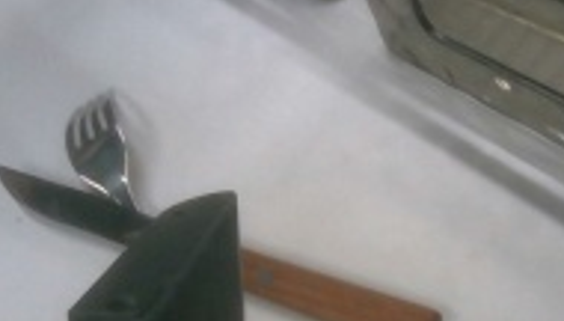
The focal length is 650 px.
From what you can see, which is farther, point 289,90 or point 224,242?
point 289,90

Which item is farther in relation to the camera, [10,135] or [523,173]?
[10,135]

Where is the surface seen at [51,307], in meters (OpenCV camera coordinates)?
(-0.088, 0.057, 0.263)

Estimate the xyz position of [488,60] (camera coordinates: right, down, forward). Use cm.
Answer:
(6.7, -3.2, 20.4)

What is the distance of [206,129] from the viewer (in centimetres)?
27.8

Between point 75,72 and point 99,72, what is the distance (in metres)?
0.014

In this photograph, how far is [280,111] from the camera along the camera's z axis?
0.878ft

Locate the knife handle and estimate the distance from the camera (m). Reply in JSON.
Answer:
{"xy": [336, 298], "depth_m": 0.207}

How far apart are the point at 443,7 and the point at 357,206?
0.271ft

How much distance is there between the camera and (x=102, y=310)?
6.9cm

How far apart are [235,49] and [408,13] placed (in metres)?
0.099

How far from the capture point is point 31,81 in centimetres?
33.6

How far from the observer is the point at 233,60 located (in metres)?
0.292

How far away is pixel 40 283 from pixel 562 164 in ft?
0.677

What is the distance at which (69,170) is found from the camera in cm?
29.7

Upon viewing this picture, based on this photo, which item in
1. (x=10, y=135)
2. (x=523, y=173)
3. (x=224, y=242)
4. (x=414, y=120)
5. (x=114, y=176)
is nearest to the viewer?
(x=224, y=242)

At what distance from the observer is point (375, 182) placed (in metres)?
0.234

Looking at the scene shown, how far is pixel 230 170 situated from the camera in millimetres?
263
